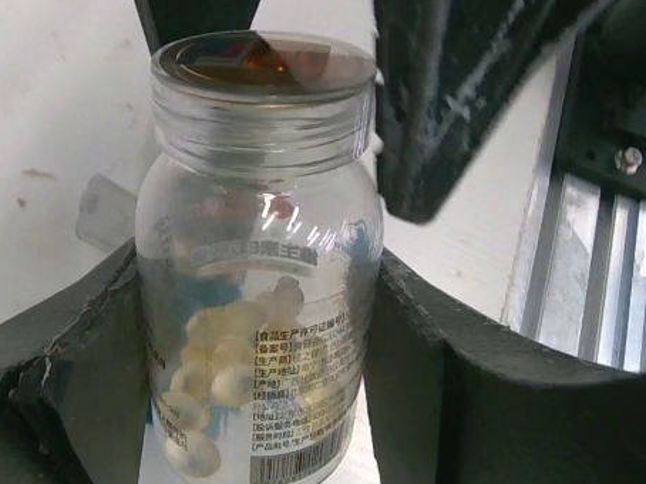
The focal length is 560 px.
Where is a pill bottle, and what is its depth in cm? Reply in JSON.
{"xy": [261, 209], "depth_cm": 9.1}
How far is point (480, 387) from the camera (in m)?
0.062
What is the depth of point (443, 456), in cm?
7.5
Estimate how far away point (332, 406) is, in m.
0.112
